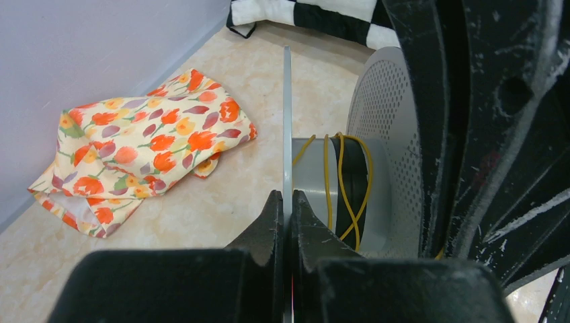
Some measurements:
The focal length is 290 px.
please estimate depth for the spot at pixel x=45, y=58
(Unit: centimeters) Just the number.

44.5

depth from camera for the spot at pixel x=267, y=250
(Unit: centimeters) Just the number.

7.7

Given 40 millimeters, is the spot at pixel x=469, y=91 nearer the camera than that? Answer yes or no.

no

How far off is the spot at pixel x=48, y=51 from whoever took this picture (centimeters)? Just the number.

44.3

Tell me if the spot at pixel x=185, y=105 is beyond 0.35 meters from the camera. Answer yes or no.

yes

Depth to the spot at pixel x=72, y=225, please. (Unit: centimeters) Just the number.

46.8

